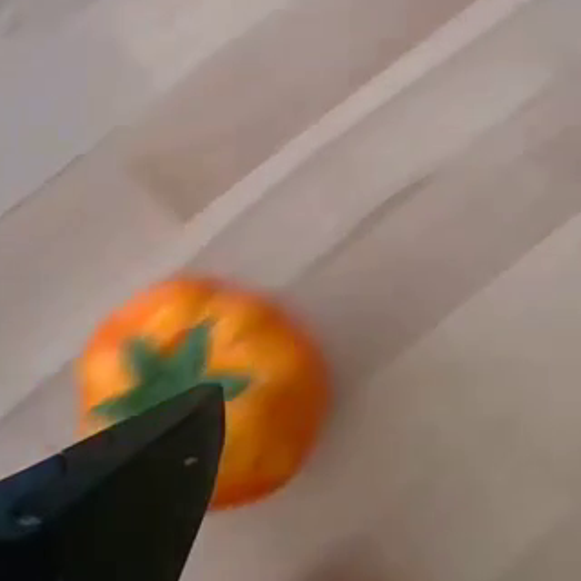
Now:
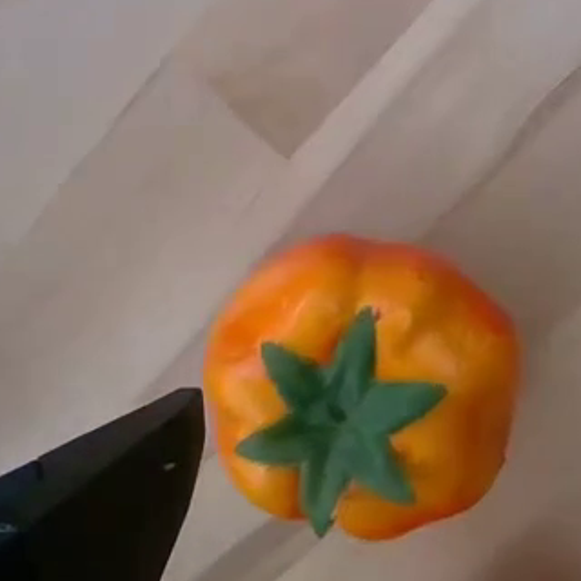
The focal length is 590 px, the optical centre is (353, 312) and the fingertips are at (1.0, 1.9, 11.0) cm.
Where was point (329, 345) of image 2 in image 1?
[173, 342]
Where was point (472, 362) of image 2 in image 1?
[277, 363]
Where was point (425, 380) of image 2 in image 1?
[239, 371]
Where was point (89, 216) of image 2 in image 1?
[12, 246]
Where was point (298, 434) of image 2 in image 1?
[139, 405]
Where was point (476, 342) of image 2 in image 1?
[282, 349]
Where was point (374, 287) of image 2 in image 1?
[216, 307]
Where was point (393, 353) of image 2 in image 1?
[221, 350]
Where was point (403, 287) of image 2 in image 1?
[237, 308]
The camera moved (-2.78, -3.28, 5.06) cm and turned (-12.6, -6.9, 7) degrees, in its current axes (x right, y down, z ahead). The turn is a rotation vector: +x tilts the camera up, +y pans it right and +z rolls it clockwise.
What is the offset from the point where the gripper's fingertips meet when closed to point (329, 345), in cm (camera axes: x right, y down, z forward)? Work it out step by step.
In image 1: (173, 342)
Lens distortion: small
Without the rotation = (173, 342) rotated by (12.6, 6.9, -7) degrees = (244, 230)
Disparity in y = 230 − 345 = -115 px
Pixels from centre = 230 − 312 = -82 px
Depth = (focal length × move down − pixels from centre × move ahead) ÷ disparity = (590 × (-3.28) − (-82) × 5.06) ÷ (-115) = (-1935.2 − (-414.92)) ÷ (-115) = -1520.28 ÷ (-115) = 13.2 cm
Right of the camera = (x − centre x) × depth ÷ focal length = (329 − 353) × 13.2 ÷ 590 = -0.5 cm
Down from the camera = (y − centre y) × depth ÷ focal length = (345 − 312) × 13.2 ÷ 590 = 0.7 cm
From the fingertips = (right, down, depth) − fingertips = (-0.5, 0.7, 13.2) − (1.0, 1.9, 11.0) = (-1.5, -1.2, 2.2) cm
Between the fingers? no
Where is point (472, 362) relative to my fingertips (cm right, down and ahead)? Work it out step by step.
In image 1: (277, 363)
Lens distortion: small
Without the rotation = (277, 363) rotated by (12.6, 6.9, -7) degrees = (347, 237)
Disparity in x = 347 − 472 = -125 px
Pixels from centre = 347 − 353 = -6 px
Depth = (focal length × move right − pixels from centre × move ahead) ÷ disparity = (590 × (-2.78) − (-6) × 5.06) ÷ (-125) = (-1640.2 − (-30.36)) ÷ (-125) = -1609.84 ÷ (-125) = 12.9 cm
Right of the camera = (x − centre x) × depth ÷ focal length = (472 − 353) × 12.9 ÷ 590 = 2.6 cm
Down from the camera = (y − centre y) × depth ÷ focal length = (362 − 312) × 12.9 ÷ 590 = 1.1 cm
From the fingertips = (right, down, depth) − fingertips = (2.6, 1.1, 12.9) − (1.0, 1.9, 11.0) = (1.6, -0.8, 1.9) cm
Between the fingers? no
